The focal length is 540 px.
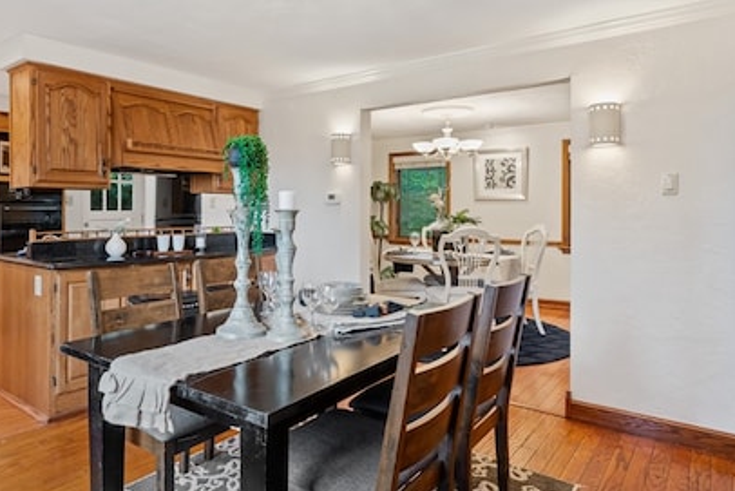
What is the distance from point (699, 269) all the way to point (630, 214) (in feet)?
1.33

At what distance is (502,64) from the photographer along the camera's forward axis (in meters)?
3.41

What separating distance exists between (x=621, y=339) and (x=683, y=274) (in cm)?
47

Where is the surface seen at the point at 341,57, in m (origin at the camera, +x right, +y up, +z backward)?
(-0.19, 1.28, -3.58)

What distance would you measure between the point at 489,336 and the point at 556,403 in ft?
6.43

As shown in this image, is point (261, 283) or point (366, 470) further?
point (261, 283)

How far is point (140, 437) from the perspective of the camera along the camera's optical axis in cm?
182

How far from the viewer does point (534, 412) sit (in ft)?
11.2

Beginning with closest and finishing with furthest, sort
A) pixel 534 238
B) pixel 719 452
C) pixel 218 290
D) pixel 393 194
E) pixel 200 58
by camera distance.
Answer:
pixel 218 290, pixel 719 452, pixel 200 58, pixel 534 238, pixel 393 194

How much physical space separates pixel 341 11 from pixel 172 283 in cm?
164

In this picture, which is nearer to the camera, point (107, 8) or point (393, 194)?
point (107, 8)

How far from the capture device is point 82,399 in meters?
3.09

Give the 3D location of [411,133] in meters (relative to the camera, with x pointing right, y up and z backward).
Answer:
(0.57, 1.52, -7.26)

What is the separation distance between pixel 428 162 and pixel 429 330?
20.5 feet

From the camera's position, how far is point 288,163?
14.8 ft

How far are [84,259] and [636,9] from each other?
134 inches

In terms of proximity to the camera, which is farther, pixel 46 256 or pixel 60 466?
pixel 46 256

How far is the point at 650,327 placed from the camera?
3076 mm

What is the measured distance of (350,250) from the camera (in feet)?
13.9

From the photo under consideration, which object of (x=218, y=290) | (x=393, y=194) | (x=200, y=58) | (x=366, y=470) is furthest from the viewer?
(x=393, y=194)

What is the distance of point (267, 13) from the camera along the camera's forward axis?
2780mm

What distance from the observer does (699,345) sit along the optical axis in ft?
9.74

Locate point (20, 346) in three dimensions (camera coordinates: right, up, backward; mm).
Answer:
(-2111, -614, -3106)
